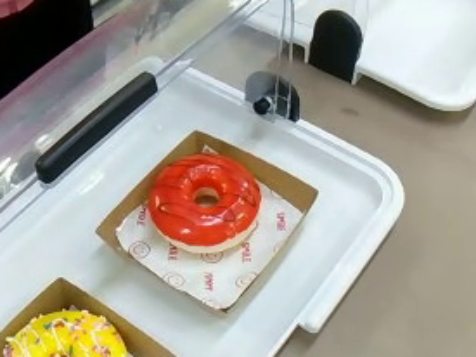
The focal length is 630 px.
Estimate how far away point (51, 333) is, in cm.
44.8
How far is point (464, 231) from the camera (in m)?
0.52
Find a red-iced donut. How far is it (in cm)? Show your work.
Location: (203, 200)
Edge pixels: (149, 203), (258, 203)
Size in the image = 258 - 149 = 109 px
Actual size: about 8.9 cm
Depth = focal length * actual size / size in the image = 630 * 8.9 / 109 = 51.4 cm
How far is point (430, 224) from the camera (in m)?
0.53
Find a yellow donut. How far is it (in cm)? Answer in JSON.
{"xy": [77, 338], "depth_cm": 44.4}
